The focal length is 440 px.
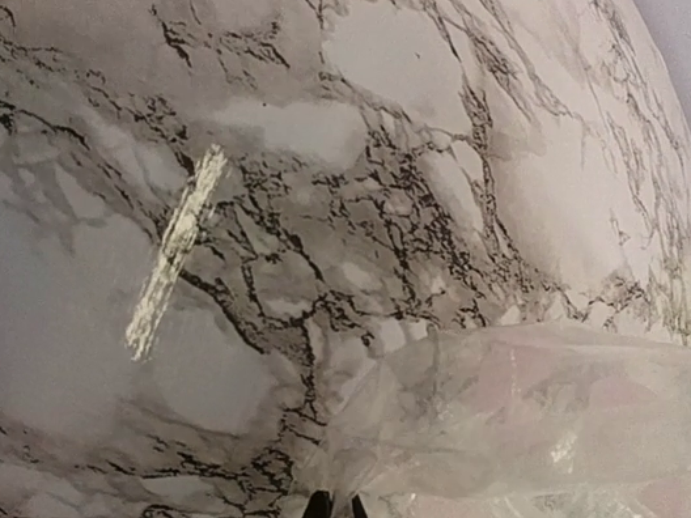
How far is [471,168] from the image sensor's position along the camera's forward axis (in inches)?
5.53

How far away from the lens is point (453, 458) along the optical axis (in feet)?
0.430

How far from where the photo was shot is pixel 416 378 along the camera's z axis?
12.7cm

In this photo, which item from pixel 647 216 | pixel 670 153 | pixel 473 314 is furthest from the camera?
pixel 670 153

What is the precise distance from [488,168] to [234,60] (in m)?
0.093

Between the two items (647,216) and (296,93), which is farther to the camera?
(647,216)

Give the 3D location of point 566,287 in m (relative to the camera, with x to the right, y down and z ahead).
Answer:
(0.099, 0.012, 0.181)

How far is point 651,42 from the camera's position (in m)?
0.283

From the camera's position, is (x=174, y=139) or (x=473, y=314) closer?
(x=174, y=139)

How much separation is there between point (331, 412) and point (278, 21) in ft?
0.336

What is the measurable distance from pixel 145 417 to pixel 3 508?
4.1 cm

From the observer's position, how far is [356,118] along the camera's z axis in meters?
0.114

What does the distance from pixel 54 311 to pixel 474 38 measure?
154 mm

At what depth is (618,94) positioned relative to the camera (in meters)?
0.223

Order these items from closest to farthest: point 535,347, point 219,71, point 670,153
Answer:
point 219,71 → point 535,347 → point 670,153

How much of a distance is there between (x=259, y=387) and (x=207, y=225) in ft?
0.131

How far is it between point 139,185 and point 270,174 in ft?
0.100

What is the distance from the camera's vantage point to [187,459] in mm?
90

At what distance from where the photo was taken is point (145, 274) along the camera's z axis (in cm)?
8.5

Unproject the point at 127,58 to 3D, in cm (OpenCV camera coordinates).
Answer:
(-4.6, -4.4, 8.0)

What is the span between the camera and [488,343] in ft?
0.493

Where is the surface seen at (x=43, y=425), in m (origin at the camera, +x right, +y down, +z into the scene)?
(-0.062, 0.034, 0.072)

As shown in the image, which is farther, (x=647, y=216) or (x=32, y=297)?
(x=647, y=216)
